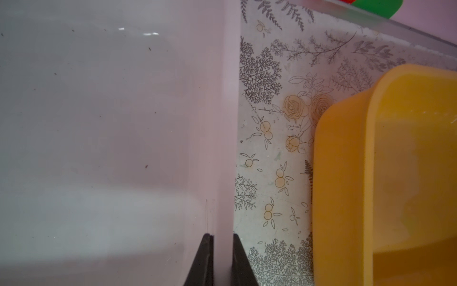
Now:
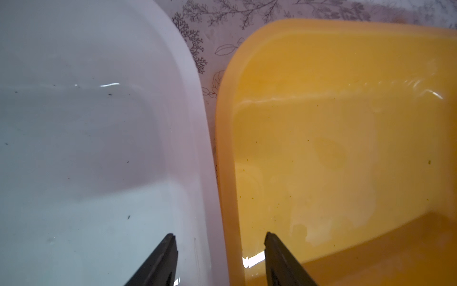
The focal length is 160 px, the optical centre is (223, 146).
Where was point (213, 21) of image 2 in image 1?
[290, 56]
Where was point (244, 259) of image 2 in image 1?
hidden
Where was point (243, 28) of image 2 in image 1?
[311, 65]
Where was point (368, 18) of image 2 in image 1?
hidden
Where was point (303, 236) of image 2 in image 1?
hidden
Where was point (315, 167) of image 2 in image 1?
hidden
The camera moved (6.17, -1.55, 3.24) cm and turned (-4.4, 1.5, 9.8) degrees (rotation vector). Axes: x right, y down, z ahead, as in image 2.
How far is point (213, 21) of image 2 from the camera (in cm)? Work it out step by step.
In image 1: (290, 56)
Lens distortion: small, but non-square pixels can throw off triangulation
Estimated depth ≈ 14.0 cm
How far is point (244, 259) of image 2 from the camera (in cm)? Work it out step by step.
In image 1: hidden, so can't triangulate
Estimated depth ≈ 15.1 cm
